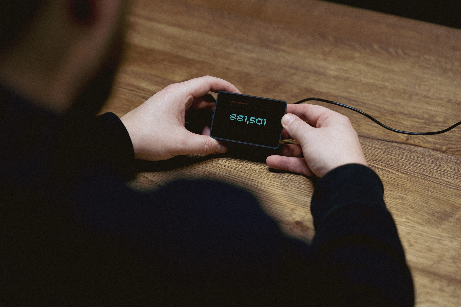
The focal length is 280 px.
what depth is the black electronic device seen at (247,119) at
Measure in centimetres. Looks like 34.9 cm.
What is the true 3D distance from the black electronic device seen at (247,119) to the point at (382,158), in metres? I get 0.191 m.
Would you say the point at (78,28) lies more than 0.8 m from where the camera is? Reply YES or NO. NO.
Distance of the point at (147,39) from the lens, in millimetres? Estimated at 455 mm.
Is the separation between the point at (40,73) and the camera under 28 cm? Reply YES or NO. NO.
